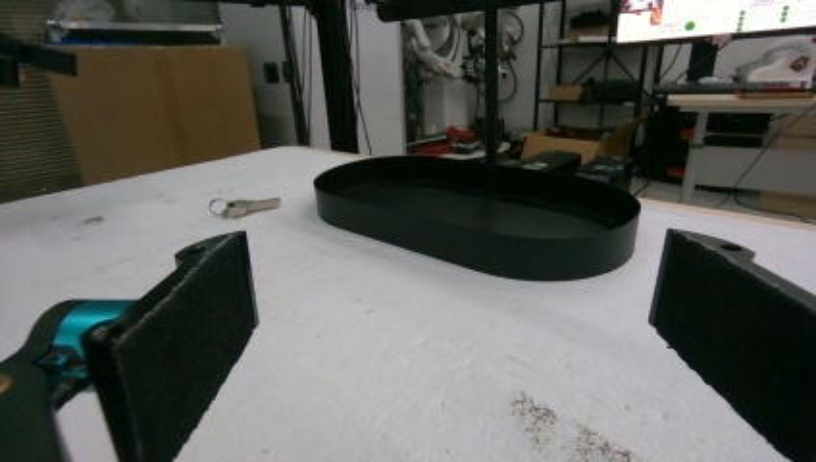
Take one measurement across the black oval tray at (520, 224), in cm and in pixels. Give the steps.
Real size ≈ 25.2 cm
Edges: (316, 194), (634, 240)
Size in pixels = √((634 - 316)² + (240 - 194)²) = 321 px
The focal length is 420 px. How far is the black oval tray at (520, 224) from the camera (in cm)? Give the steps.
Depth = focal length · real size / size in pixels = 420 · 25.2 / 321 = 33.0 cm
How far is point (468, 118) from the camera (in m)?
3.276
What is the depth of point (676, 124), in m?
2.403
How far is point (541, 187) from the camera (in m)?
0.395
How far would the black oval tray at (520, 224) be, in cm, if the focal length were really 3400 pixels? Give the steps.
Depth = focal length · real size / size in pixels = 3400 · 25.2 / 321 = 266.9 cm
